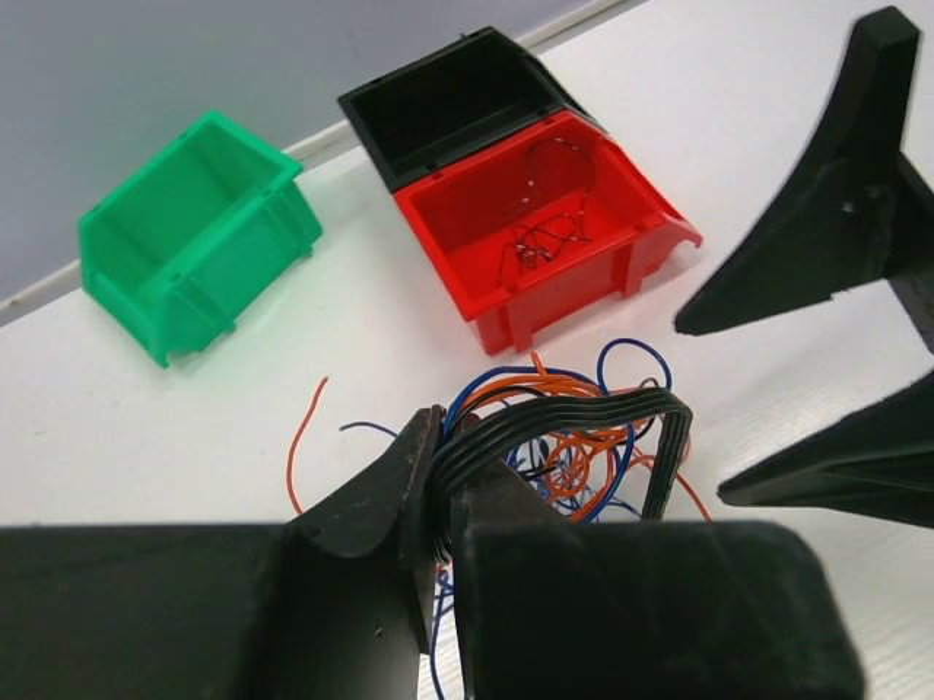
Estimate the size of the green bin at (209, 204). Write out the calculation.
Real size ≈ 18.4 cm
Edges: (114, 315), (281, 151)
Apparent size = √((281 − 114)² + (315 − 151)²) = 234 px
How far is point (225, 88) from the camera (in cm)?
48.5
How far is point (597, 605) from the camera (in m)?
0.031
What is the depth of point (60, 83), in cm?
42.6
